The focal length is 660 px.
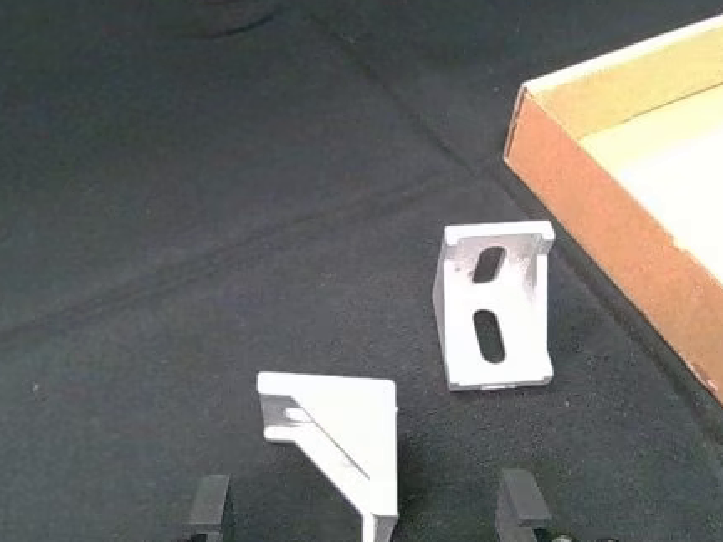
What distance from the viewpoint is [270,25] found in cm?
34.5

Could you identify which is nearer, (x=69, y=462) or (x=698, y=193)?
(x=69, y=462)

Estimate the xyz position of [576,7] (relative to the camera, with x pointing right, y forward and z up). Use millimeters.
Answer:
(116, 365, 143)

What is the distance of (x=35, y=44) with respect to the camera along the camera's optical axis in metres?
0.330

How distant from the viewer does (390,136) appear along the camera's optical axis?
299 mm

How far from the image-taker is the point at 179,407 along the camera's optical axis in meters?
0.219

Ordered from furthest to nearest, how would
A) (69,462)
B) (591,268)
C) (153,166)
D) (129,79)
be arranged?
(129,79) > (153,166) > (591,268) > (69,462)

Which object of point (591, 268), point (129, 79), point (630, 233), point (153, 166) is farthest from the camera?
point (129, 79)

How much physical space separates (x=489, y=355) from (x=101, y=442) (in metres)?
0.134

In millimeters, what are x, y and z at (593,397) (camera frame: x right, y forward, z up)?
(78, 228, -43)

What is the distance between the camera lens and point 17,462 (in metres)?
0.204

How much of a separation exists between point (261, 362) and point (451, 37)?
20.8 centimetres

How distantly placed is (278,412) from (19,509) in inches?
3.43

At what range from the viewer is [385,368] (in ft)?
0.758

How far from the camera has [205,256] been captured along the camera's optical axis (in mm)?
255

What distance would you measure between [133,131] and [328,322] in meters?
0.135

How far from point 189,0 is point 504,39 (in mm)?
171

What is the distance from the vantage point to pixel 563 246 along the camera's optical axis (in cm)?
26.5

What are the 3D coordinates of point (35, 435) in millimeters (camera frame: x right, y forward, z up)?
(-108, 210, -55)

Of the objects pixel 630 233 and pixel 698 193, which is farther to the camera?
pixel 698 193

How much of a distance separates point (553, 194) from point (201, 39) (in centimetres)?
19.5

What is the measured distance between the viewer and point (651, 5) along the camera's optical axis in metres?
0.369

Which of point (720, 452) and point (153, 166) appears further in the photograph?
point (153, 166)
